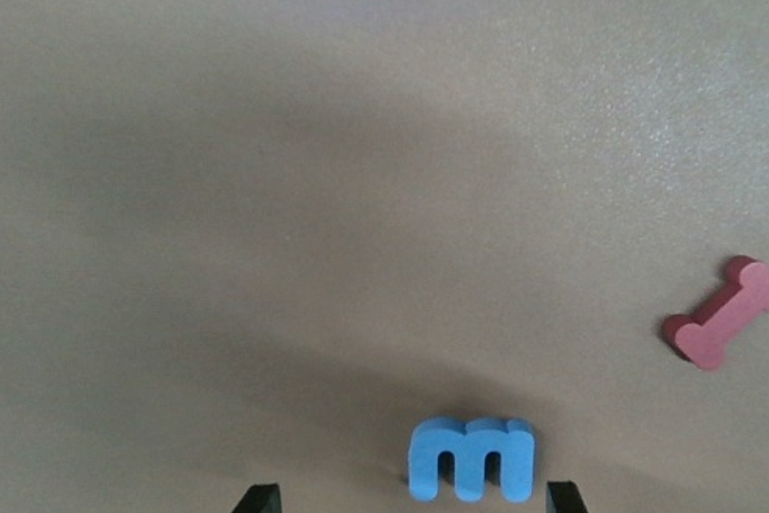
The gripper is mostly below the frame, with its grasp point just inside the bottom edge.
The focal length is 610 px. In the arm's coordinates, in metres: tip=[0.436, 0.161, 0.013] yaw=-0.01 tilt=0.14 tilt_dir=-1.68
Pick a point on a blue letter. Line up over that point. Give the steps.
Blue letter: pixel (486, 437)
Where the gripper would land: (417, 474)
Gap right in the picture: about 0.020 m
Gap up in the picture: about 0.012 m
Picture right, in the arm's axes = (cos(yaw), sin(yaw)) = (cos(-0.01), sin(-0.01)) = (1.000, -0.010)
Picture up, in the arm's axes = (-sin(yaw), cos(yaw)) = (0.010, 1.000)
Move = gap right * picture right + gap up * picture up = 0.020 * (1.000, -0.010) + 0.012 * (0.010, 1.000) = (0.020, 0.012) m
Target = tip + move = (0.436, 0.161) + (0.020, 0.012) = (0.456, 0.173) m
Length of the move = sqrt(0.020^2 + 0.012^2) = 0.023 m
Already lined up (within 0.02 m)? 0.023 >= 0.02, so no
